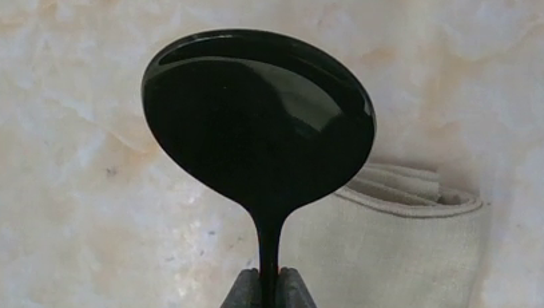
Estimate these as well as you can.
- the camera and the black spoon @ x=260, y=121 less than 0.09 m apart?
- no
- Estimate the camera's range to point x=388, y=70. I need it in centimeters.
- 25.8 cm
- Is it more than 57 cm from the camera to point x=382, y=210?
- no
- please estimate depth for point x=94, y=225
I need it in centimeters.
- 31.9 cm
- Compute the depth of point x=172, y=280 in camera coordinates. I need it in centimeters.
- 30.3 cm
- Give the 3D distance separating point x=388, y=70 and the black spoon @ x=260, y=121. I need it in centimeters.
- 15.0 cm
